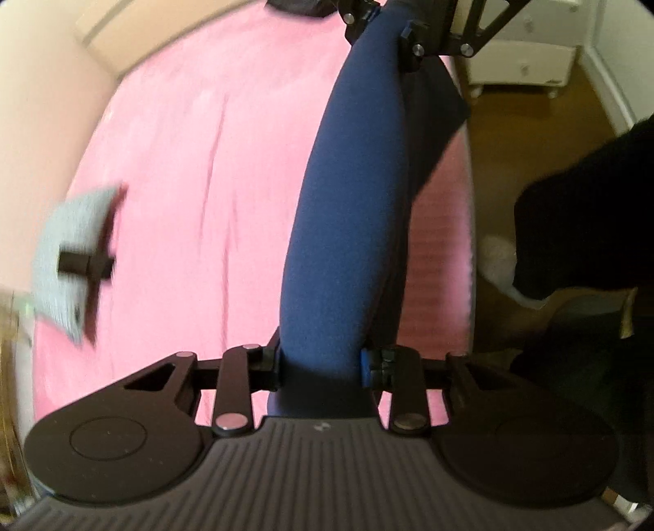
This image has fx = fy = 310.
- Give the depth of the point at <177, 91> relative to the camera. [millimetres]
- 771 mm
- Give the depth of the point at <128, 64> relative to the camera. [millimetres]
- 1075 mm
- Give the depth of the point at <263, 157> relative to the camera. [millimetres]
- 534 mm
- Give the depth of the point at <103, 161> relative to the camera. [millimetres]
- 865 mm
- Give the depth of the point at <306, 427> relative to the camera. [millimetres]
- 61 mm
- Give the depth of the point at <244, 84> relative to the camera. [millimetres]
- 636 mm
